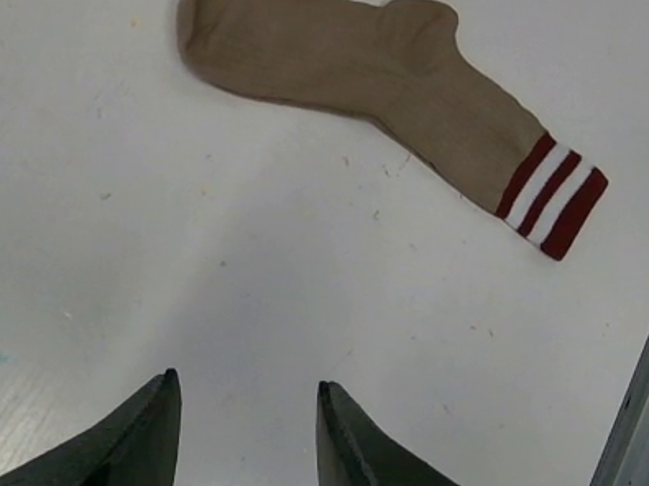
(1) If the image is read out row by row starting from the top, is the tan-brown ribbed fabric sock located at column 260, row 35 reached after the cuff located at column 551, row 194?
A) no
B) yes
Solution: A)
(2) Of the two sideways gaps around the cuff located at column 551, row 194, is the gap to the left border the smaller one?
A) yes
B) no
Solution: B)
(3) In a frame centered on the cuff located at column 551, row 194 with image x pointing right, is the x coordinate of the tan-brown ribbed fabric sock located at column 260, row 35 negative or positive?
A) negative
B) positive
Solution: A)
